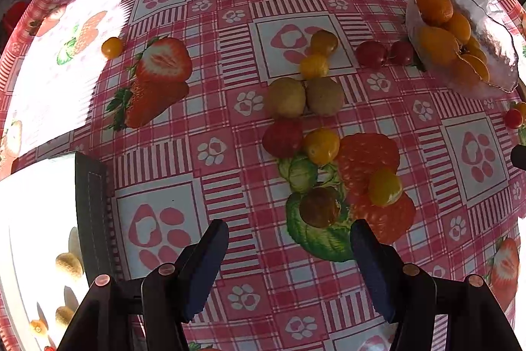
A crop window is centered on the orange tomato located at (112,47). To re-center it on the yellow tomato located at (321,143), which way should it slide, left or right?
right
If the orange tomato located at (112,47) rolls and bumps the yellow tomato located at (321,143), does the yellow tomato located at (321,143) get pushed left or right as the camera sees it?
right
